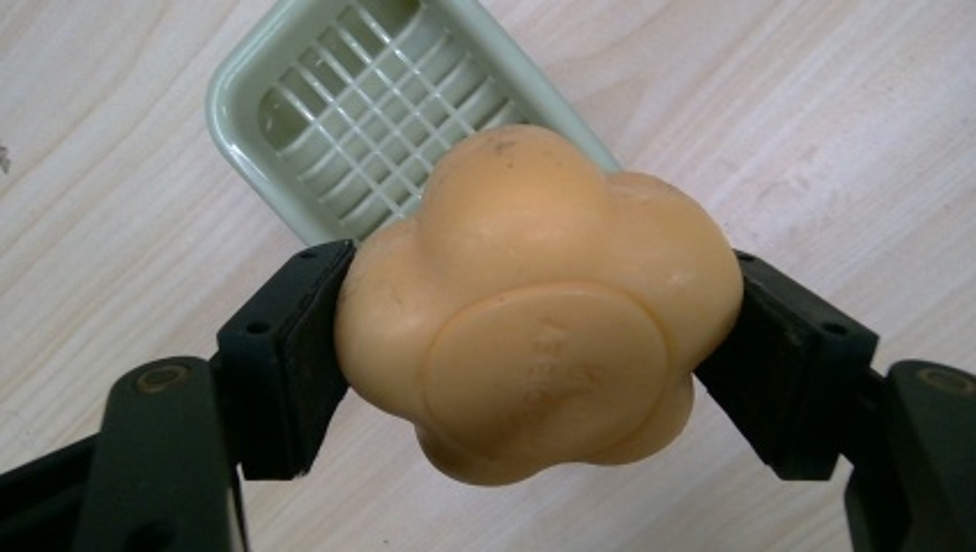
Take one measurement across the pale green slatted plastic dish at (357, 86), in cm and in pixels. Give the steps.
Physical size ≈ 9.5 cm
Opposite edges: (218, 148), (531, 62)
Size in the image = √((531 − 218)² + (148 − 62)²) = 325 px
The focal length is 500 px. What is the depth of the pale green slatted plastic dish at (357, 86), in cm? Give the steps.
Distance from the camera = focal length × physical size / size in the image = 500 × 9.5 / 325 = 14.6 cm
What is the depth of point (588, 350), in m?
0.07
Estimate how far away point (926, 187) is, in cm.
17.3
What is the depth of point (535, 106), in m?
0.15
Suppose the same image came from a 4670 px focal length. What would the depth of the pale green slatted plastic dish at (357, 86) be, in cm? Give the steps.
Distance from the camera = focal length × physical size / size in the image = 4670 × 9.5 / 325 = 136.5 cm
